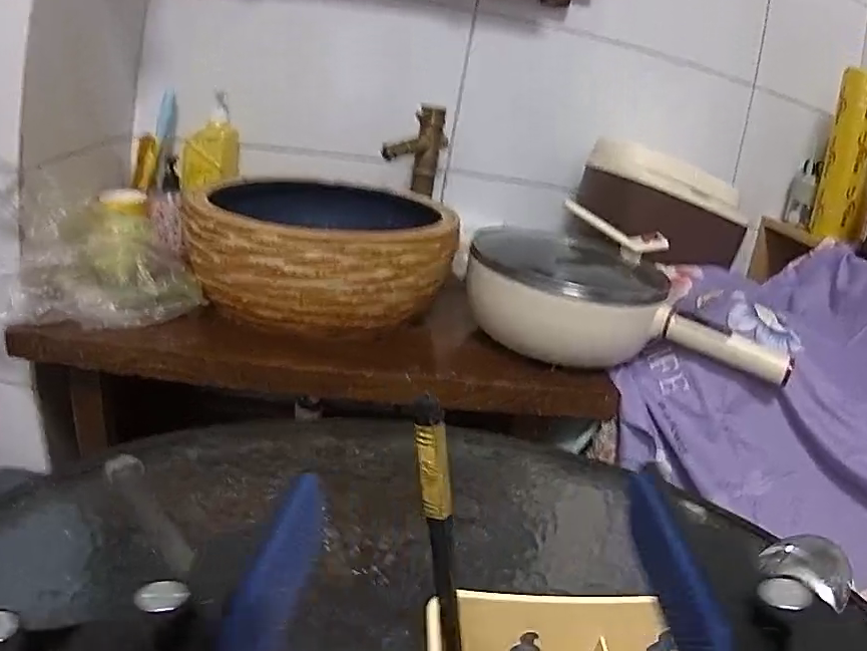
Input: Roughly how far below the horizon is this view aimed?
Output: 22 degrees
